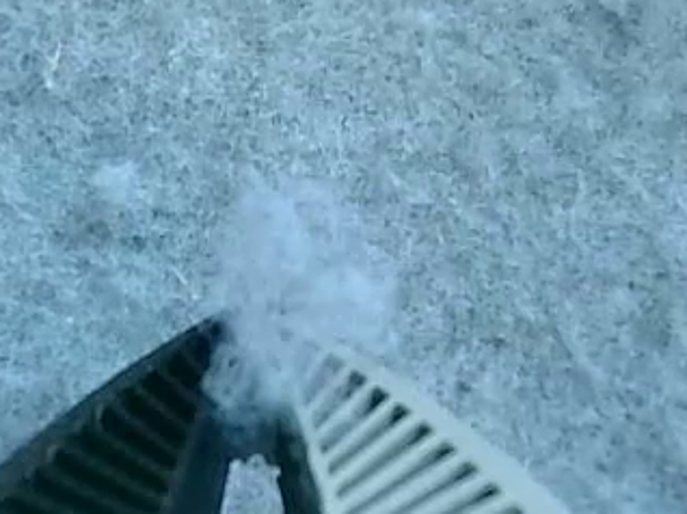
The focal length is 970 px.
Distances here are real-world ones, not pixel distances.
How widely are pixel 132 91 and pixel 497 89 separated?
5.9 cm

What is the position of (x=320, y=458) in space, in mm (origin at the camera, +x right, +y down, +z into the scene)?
(-2, 21, 103)

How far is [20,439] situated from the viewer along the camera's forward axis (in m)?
0.138

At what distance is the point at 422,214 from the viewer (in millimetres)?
154

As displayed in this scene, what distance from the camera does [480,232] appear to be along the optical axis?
0.156 meters

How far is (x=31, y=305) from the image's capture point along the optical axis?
0.142m

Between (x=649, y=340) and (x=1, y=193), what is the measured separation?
0.103 meters

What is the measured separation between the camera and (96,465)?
0.319 feet

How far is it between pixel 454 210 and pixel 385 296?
0.059ft

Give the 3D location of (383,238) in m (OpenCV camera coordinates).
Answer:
(0.006, -0.003, 0.153)

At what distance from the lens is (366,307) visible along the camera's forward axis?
15.0 cm

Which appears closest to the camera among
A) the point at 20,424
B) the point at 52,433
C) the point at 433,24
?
the point at 52,433

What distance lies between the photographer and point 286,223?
150mm

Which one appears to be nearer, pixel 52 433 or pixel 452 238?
pixel 52 433

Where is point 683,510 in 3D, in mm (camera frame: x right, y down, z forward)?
(51, 38, 153)

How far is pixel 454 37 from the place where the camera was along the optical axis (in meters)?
0.161

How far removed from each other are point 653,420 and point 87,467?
9.3 cm

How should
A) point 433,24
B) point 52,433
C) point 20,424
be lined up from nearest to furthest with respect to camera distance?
point 52,433 → point 20,424 → point 433,24

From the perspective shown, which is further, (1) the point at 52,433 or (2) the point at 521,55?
(2) the point at 521,55

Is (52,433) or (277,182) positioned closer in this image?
(52,433)

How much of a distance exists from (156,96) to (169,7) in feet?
0.050

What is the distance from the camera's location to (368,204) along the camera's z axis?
153 mm

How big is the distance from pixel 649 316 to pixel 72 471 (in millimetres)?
98
